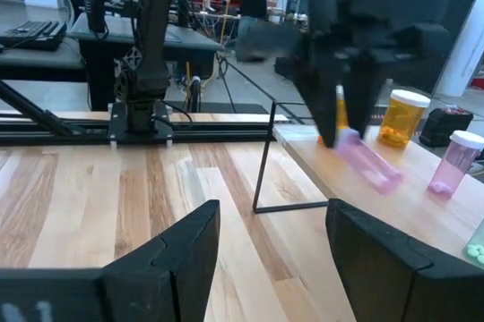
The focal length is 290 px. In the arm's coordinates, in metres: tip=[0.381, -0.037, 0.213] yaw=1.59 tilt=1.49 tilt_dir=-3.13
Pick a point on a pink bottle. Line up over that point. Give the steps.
Pink bottle: pixel (467, 143)
Spot straight below the gripper: below the picture
Error right in the picture ≈ 0.189 m
Error up in the picture ≈ 0.150 m
Picture right, in the arm's axes = (cos(yaw), sin(yaw)) = (cos(1.59), sin(1.59)) = (-0.019, 1.000)
Picture up, in the arm's axes = (-sin(yaw), cos(yaw)) = (-1.000, -0.019)
Move = error right × picture right + error up × picture up = 0.189 × (-0.019, 1.000) + 0.150 × (-1.000, -0.019) = (-0.154, 0.186) m
New position = tip + move = (0.381, -0.037) + (-0.154, 0.186) = (0.227, 0.149) m
Length of the move = √((-0.154)² + 0.186²) = 0.241 m
Lined up before moving (within 0.02 m)? 0.241 ≥ 0.02, so no
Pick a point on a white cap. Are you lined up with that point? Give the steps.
White cap: pixel (409, 97)
Spot straight below the gripper: below the picture
Error right in the picture ≈ 0.185 m
Error up in the picture ≈ 0.258 m
Picture right, in the arm's axes = (cos(yaw), sin(yaw)) = (cos(1.59), sin(1.59)) = (-0.019, 1.000)
Picture up, in the arm's axes = (-sin(yaw), cos(yaw)) = (-1.000, -0.019)
Move = error right × picture right + error up × picture up = 0.185 × (-0.019, 1.000) + 0.258 × (-1.000, -0.019) = (-0.262, 0.180) m
New position = tip + move = (0.381, -0.037) + (-0.262, 0.180) = (0.119, 0.143) m
Length of the move = √((-0.262)² + 0.180²) = 0.318 m
Lined up (within 0.02 m)? 0.318 ≥ 0.02, so no
